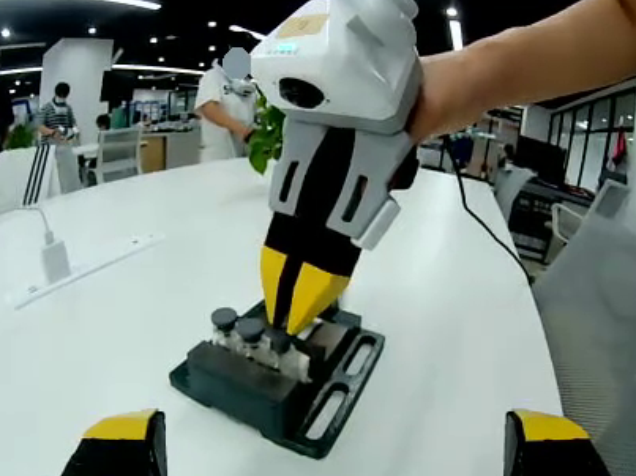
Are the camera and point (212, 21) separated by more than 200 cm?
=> Yes
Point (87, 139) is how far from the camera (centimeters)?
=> About 475.1 cm
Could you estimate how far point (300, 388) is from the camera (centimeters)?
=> About 19.8 cm
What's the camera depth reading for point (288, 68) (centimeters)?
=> About 13.3 cm
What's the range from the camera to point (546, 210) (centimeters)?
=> About 245.0 cm
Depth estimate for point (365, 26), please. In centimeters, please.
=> About 12.1 cm
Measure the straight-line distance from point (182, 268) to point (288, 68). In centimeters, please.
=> About 35.8 cm
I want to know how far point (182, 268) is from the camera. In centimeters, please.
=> About 42.6 cm
